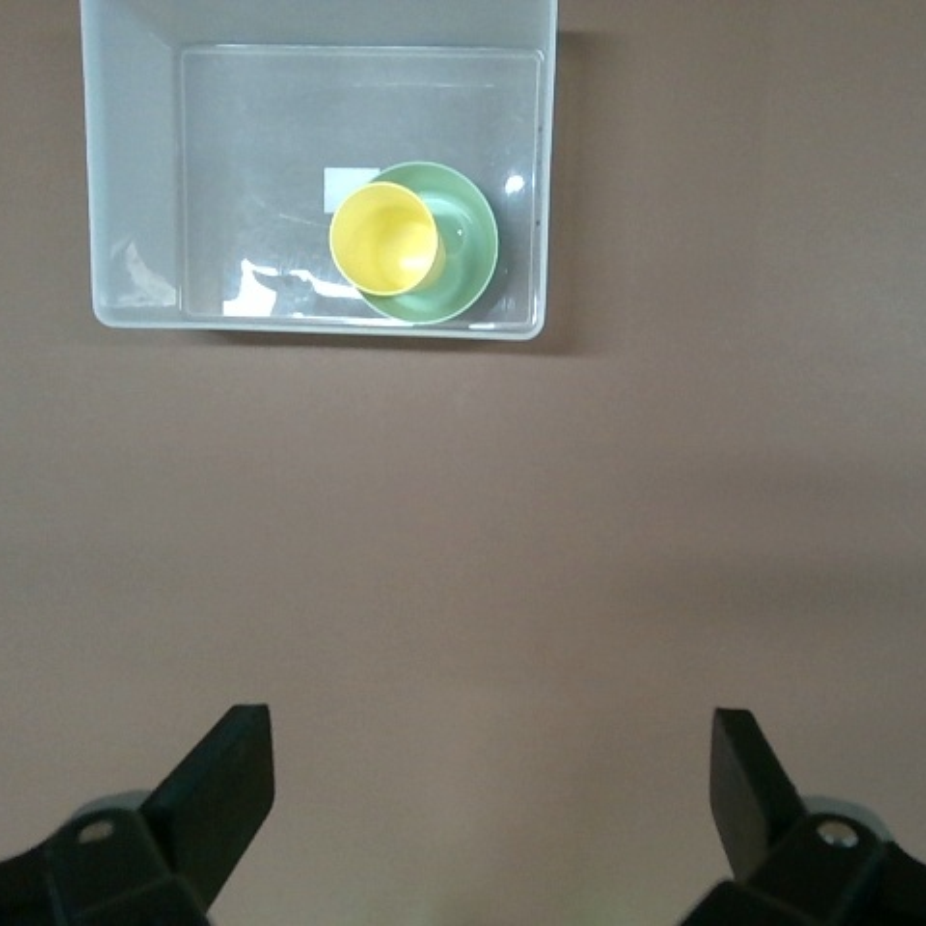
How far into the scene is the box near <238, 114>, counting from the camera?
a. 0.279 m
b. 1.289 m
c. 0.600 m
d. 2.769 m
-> c
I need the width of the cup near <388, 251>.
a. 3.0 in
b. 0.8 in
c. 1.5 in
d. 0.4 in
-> a
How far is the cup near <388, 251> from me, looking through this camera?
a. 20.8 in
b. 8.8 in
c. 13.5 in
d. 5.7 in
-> a
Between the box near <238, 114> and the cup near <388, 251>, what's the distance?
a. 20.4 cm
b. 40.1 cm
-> a
